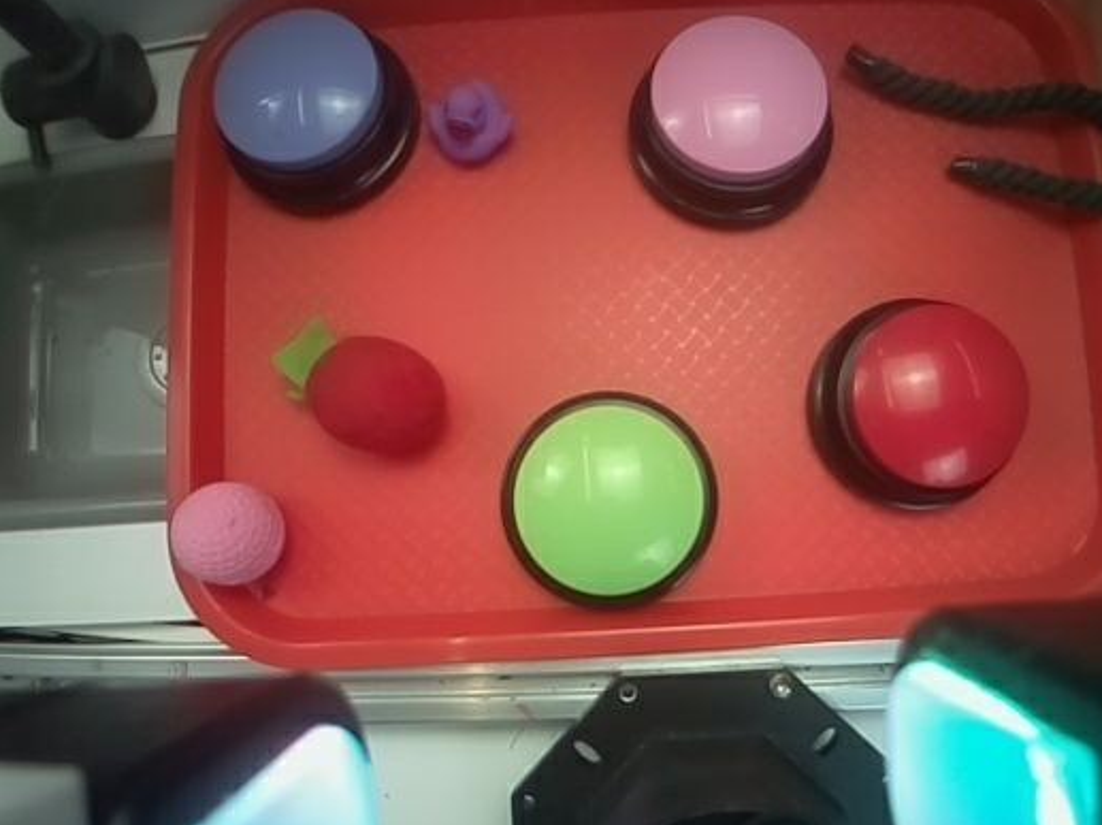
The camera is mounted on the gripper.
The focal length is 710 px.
- If the red button at <921, 397> and the duck were each packed in a box cut exactly to size, which box would the red button at <921, 397> go into, the bigger box or the smaller box?
- The bigger box
- Claim one: the ball is bigger than the pink button at <734, 105>. Claim two: the pink button at <734, 105> is bigger than the ball. Which claim is false, claim one or claim two?
- Claim one
- If a tool sweeps the ball rightward in the camera image, does the ball get closer to the green button at <612, 495>?
- Yes
- Calling sorted(objects, key=lambda o: o.y) on pixel coordinates with y pointing down, which is last, the duck or the ball?
- The ball
- Of the two ends of the x-interval covering the pink button at <734, 105> and the strawberry at <380, 393>, which, left or right, is set by the pink button at <734, 105>?
- Right
- Does the left side of the frame lie nearer to the ball than the right side does?
- Yes
